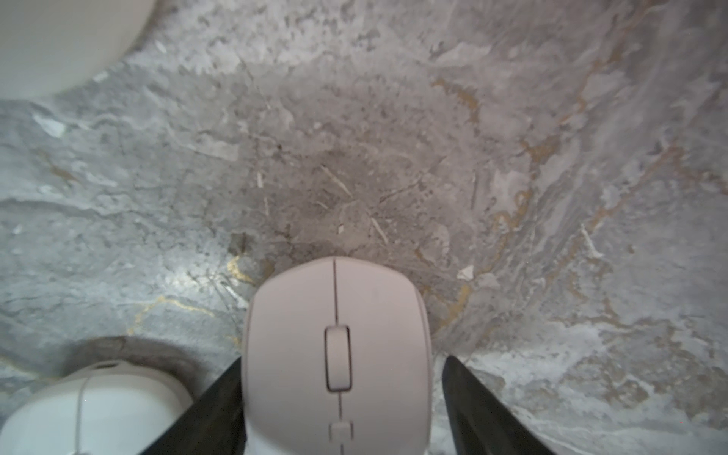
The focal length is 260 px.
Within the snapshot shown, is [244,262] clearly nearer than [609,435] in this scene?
Yes

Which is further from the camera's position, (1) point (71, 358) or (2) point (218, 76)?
(1) point (71, 358)

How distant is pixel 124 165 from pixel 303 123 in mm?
53

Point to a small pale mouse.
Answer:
(335, 315)

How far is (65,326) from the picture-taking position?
0.088 metres

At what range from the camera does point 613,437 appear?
0.429 feet

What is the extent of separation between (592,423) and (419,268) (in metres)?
0.128

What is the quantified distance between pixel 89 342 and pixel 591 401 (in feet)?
0.701

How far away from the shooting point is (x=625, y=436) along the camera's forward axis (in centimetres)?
13.1

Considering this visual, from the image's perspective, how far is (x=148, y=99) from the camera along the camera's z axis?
0.224 feet

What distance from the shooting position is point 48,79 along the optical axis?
6.5 centimetres

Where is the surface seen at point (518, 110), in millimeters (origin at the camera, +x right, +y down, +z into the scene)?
(51, -32, 76)

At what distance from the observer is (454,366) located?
88mm

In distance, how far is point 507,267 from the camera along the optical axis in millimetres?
93

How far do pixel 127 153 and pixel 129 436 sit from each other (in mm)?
85

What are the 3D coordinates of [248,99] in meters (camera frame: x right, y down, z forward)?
(-0.028, -0.032, 0.070)

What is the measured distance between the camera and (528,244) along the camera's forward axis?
0.091 meters
